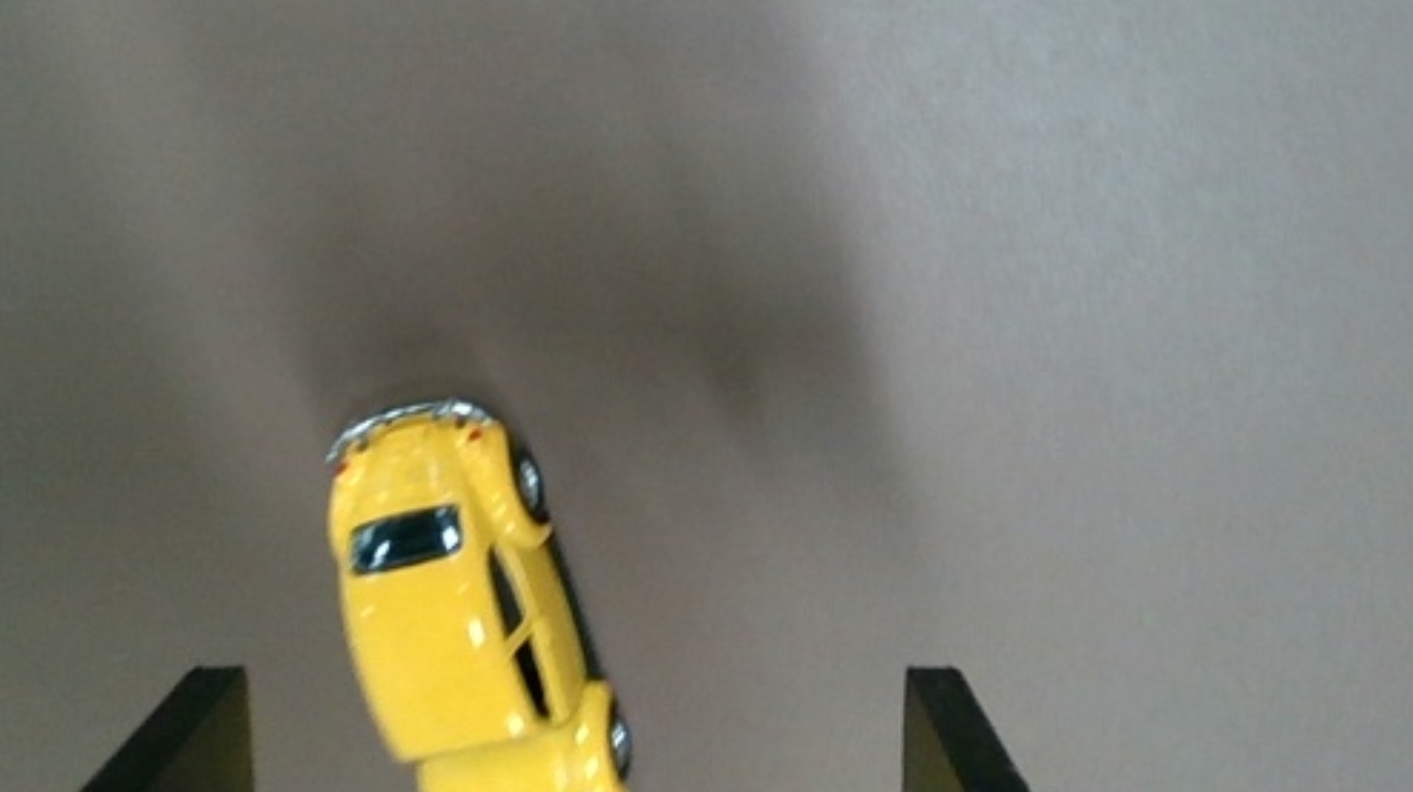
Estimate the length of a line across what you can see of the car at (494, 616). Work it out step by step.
Physical size ≈ 5.1 cm
Endpoints: (353, 665), (572, 590)
Size in the image = √((572 − 353)² + (665 − 590)²) = 231 px
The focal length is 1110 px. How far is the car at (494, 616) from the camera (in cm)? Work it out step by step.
Depth = focal length × physical size ÷ size in the image = 1110 × 5.1 ÷ 231 = 24.5 cm
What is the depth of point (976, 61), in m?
0.231
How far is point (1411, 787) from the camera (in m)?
0.251
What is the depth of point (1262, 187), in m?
0.229
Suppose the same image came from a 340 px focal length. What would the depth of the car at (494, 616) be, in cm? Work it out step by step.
Depth = focal length × physical size ÷ size in the image = 340 × 5.1 ÷ 231 = 7.5 cm
